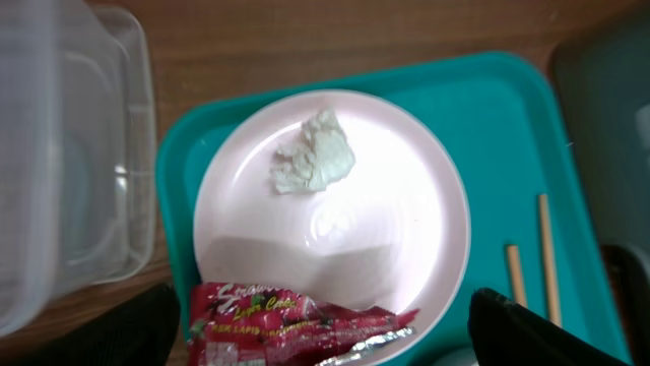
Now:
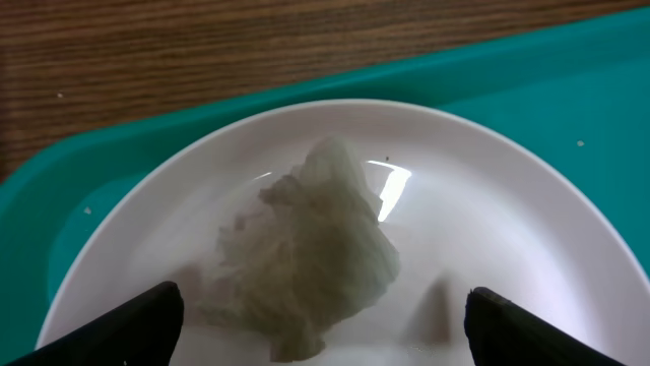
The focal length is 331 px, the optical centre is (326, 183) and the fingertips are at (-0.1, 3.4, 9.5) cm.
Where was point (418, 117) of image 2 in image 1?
[366, 99]
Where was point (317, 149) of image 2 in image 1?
[319, 113]
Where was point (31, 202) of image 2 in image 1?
[180, 137]
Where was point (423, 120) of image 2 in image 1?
[368, 100]
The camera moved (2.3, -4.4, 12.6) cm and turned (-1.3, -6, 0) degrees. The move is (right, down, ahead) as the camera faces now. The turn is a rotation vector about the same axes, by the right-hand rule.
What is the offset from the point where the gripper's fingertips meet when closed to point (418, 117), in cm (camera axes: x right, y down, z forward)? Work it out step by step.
Same point in image 1: (366, 99)
Lens distortion: small
Corrected for the turn = (366, 99) rotated by (1.3, 6, 0) degrees = (402, 89)
Shift in y = 89 - 117 = -28 px
Pixels from centre = 89 - 183 = -94 px
Depth = (focal length × move down - pixels from centre × move ahead) / shift = (331 × (-4.4) - (-94) × 12.6) / (-28) = (-1456.4 - (-1184.4)) / (-28) = -272 / (-28) = 9.7 cm
Right of the camera = (x - centre x) × depth / focal length = (418 - 326) × 9.7 / 331 = 2.7 cm
Down from the camera = (y - centre y) × depth / focal length = (117 - 183) × 9.7 / 331 = -1.9 cm
From the fingertips = (right, down, depth) - fingertips = (2.7, -1.9, 9.7) - (-0.1, 3.4, 9.5) = (2.8, -5.3, 0.2) cm
Between the fingers? no
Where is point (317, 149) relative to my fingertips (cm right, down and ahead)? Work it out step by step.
Same point in image 1: (319, 113)
Lens distortion: small
Corrected for the turn = (319, 113) rotated by (1.3, 6, 0) degrees = (354, 105)
Shift in y = 105 - 149 = -44 px
Pixels from centre = 105 - 183 = -78 px
Depth = (focal length × move down - pixels from centre × move ahead) / shift = (331 × (-4.4) - (-78) × 12.6) / (-44) = (-1456.4 - (-982.8)) / (-44) = -473.6 / (-44) = 10.8 cm
Right of the camera = (x - centre x) × depth / focal length = (317 - 326) × 10.8 / 331 = -0.3 cm
Down from the camera = (y - centre y) × depth / focal length = (149 - 183) × 10.8 / 331 = -1.1 cm
From the fingertips = (right, down, depth) - fingertips = (-0.3, -1.1, 10.8) - (-0.1, 3.4, 9.5) = (-0.2, -4.5, 1.3) cm
Between the fingers? no
